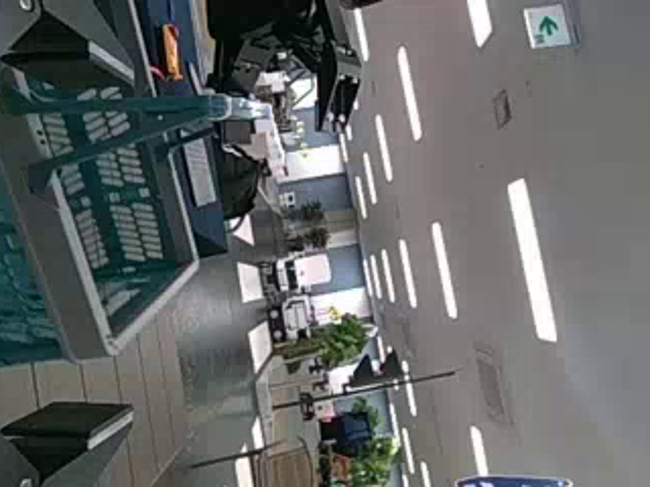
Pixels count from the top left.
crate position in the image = <108, 224>
